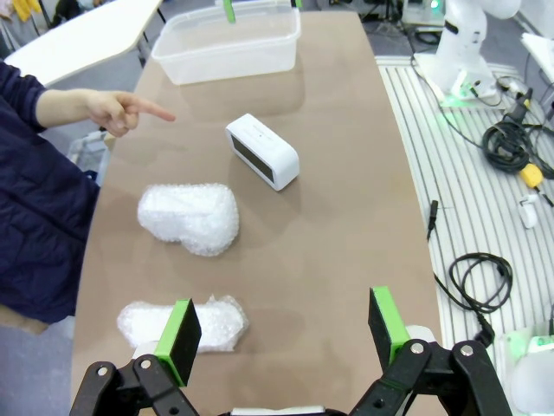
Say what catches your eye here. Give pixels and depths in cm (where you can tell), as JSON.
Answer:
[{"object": "bare smooth white clock", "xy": [261, 151], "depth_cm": 47.4}, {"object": "clear plastic tub", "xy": [227, 42]}]

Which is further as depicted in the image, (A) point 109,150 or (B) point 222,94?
(A) point 109,150

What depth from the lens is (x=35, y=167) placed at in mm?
498

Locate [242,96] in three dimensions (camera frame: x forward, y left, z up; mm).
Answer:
(638, 80, 248)

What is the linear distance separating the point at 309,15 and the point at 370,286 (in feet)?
2.481

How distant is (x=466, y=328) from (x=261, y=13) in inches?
33.16

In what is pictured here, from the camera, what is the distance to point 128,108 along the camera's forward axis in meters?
0.472

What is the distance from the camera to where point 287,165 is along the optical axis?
18.68 inches

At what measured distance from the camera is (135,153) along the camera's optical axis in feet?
1.968

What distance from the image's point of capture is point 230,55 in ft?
1.959

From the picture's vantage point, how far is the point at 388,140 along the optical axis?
1.803ft

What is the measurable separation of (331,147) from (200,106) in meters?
0.299

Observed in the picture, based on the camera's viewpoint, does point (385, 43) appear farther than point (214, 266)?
Yes

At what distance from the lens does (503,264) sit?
0.533m

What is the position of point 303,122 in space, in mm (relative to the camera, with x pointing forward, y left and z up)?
(587, -45, 173)

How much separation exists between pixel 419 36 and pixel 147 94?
2.277 m

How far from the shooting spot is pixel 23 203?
464 mm

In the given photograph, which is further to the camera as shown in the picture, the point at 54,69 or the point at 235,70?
the point at 54,69
